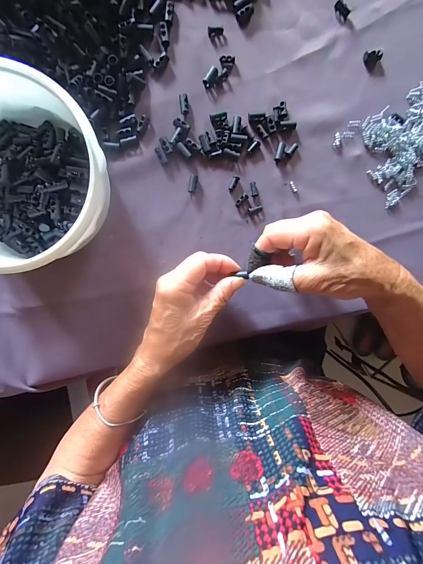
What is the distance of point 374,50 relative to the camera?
0.939 feet

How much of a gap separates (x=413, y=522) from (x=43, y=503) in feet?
0.91

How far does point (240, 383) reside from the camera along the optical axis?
292 millimetres

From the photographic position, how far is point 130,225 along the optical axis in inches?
11.35

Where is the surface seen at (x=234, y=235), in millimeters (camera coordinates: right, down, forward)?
(27, -53, 298)

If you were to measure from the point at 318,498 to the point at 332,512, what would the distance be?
0.01 meters

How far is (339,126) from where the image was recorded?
0.30m

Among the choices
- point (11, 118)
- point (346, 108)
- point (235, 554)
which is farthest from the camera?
point (346, 108)

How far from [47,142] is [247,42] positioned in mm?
237

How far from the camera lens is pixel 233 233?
29.8 centimetres

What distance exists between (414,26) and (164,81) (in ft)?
0.95

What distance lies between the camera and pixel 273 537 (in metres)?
0.15

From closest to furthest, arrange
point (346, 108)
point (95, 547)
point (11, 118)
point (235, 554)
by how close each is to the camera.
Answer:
point (235, 554), point (95, 547), point (11, 118), point (346, 108)

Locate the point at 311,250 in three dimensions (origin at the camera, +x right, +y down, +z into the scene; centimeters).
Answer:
(8.1, -2.6, 21.1)

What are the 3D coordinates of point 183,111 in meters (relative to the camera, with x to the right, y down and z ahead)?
(-0.030, -0.184, 0.282)

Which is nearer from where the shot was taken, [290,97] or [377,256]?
[377,256]

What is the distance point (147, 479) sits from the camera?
0.678 ft

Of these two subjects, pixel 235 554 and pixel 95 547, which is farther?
pixel 95 547

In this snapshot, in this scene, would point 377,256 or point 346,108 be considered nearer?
point 377,256

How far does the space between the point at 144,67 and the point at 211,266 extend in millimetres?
224

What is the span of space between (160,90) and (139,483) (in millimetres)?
371

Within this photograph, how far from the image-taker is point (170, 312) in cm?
22.9

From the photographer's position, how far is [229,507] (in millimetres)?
170
